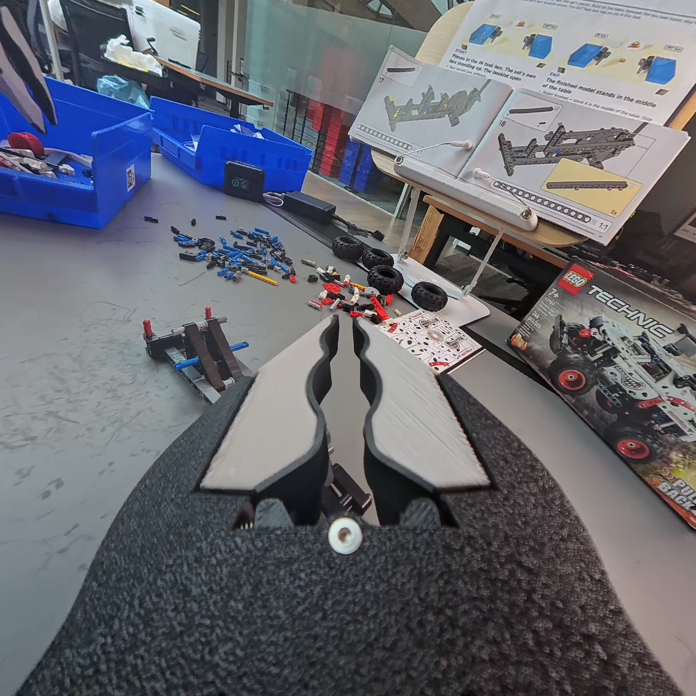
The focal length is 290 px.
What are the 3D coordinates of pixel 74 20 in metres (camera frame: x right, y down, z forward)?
(-2.033, -2.432, 2.170)

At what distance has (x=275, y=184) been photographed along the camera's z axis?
70.8 centimetres

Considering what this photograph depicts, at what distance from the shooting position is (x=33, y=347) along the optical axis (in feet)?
0.687

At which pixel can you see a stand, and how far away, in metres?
(464, 192), 0.380 metres

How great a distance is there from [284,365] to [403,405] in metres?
0.042

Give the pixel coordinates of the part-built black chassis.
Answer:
(195, 350)

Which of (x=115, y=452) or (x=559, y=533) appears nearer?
(x=559, y=533)

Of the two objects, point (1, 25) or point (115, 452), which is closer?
point (115, 452)

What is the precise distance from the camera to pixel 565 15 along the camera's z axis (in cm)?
35.2

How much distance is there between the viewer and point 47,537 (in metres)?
0.137

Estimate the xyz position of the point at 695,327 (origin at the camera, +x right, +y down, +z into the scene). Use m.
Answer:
(0.316, -0.019, 0.265)

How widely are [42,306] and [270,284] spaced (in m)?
0.207

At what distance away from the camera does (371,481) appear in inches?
3.04

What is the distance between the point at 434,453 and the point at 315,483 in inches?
1.23

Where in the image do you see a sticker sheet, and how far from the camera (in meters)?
(429, 339), 0.387 meters

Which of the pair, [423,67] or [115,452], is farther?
[423,67]

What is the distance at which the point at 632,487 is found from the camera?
28.1 cm

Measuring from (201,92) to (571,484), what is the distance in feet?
12.937

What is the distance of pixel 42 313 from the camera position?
234 mm

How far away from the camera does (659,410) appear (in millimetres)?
281
